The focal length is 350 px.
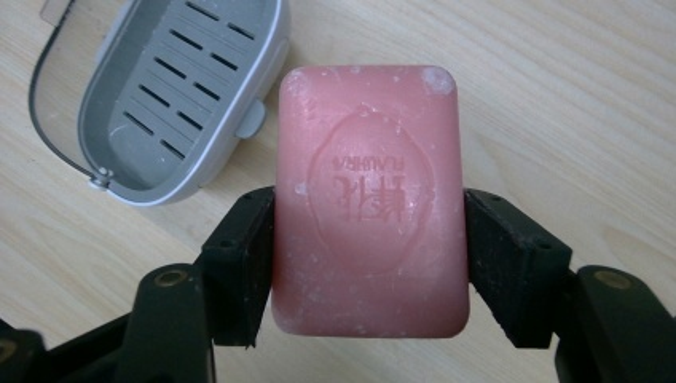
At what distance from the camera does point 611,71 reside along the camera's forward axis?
0.605 feet

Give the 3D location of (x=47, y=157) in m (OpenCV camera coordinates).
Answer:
(-0.181, -0.021, 0.214)

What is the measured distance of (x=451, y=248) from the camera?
87 mm

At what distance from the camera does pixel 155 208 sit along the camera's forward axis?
8.27 inches

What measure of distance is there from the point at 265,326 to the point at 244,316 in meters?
0.149

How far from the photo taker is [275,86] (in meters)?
0.200

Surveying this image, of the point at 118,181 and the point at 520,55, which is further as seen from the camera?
the point at 520,55

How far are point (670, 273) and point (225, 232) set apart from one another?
23.5 centimetres

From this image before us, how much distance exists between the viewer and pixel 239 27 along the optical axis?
0.163m

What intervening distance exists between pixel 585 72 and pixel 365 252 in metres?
0.180

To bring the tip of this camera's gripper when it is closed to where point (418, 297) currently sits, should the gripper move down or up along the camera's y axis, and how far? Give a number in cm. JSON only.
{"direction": "down", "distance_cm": 1.9}

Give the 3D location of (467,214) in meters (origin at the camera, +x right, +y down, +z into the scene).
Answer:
(0.035, 0.006, 0.092)

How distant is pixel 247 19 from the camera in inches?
6.34

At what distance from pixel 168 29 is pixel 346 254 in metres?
0.157

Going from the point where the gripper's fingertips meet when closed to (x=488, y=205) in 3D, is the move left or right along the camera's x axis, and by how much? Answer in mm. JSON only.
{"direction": "right", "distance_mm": 29}

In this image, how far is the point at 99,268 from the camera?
8.43 inches

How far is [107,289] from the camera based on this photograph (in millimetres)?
215

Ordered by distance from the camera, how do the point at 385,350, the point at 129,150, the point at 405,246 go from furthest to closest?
the point at 385,350
the point at 129,150
the point at 405,246

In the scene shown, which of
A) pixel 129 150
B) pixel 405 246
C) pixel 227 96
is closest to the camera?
pixel 405 246

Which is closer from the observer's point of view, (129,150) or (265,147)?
(129,150)

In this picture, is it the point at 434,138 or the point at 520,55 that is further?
the point at 520,55

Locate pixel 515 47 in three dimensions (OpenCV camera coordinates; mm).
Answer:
(98, -79, 188)

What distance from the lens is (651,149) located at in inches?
7.26

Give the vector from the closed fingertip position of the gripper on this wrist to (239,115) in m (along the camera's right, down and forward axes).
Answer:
(-0.051, -0.040, 0.039)

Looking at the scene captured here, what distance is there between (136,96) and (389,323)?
0.167 m

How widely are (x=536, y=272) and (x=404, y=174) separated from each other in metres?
0.036

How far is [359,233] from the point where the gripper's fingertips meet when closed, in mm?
26
